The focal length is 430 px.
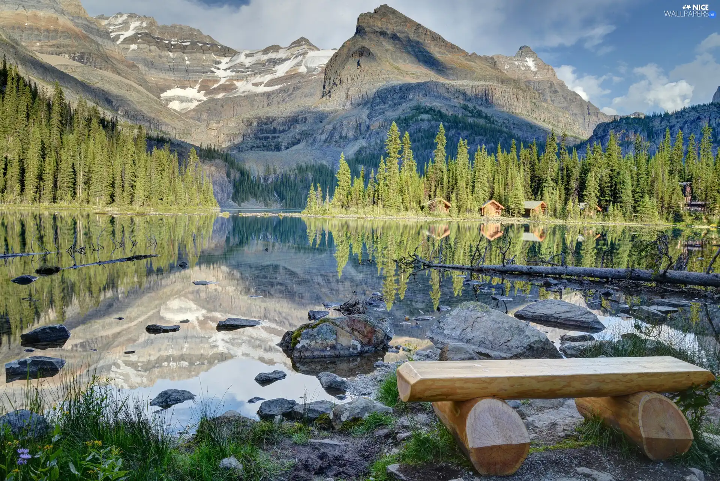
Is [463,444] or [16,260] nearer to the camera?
[463,444]

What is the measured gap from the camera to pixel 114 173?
79.8 metres

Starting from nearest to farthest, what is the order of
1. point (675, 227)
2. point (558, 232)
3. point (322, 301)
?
point (322, 301)
point (558, 232)
point (675, 227)

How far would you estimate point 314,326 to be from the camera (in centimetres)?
936

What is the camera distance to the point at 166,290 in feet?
49.2

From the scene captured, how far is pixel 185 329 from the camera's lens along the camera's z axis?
35.2 feet

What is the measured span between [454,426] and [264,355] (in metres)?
5.84

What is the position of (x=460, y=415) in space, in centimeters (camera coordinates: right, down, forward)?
(94, 163, 402)

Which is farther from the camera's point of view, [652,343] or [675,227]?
[675,227]

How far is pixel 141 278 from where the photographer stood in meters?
16.6

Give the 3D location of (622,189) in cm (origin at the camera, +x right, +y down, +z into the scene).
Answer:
(4503, -872, 7400)

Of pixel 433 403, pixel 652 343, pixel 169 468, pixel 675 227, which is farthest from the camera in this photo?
pixel 675 227

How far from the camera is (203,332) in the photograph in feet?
34.8

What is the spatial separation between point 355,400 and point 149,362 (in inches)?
186

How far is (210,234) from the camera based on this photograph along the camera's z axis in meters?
40.4

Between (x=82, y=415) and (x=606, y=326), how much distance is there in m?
11.3

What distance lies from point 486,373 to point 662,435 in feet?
6.02

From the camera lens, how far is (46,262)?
62.4 feet

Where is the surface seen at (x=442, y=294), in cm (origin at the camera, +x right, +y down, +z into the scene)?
(288, 189, 1500)

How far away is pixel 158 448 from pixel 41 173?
296 feet

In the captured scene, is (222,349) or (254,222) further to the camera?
(254,222)

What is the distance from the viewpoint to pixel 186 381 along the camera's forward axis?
7.55 meters

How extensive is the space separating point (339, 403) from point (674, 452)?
13.6 feet
